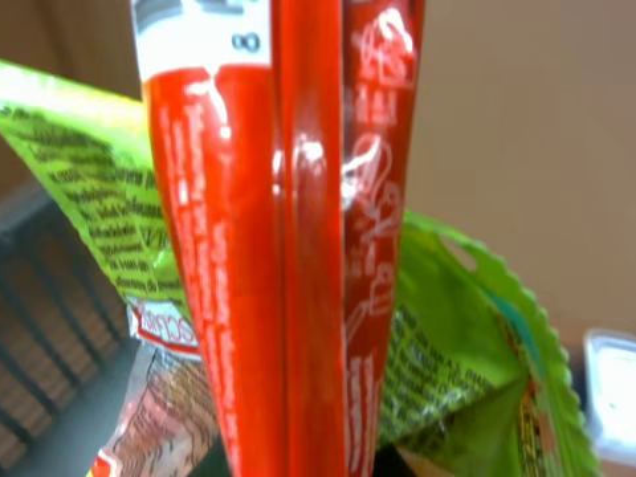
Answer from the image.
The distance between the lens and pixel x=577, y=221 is 0.58 m.
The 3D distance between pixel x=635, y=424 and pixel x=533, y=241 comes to 0.25 m.
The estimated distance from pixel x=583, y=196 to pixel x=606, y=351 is 0.21 m.
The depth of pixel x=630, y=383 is 0.55 m.
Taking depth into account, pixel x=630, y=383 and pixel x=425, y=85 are 0.45 m apart.
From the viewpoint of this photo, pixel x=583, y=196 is 0.55 m away.
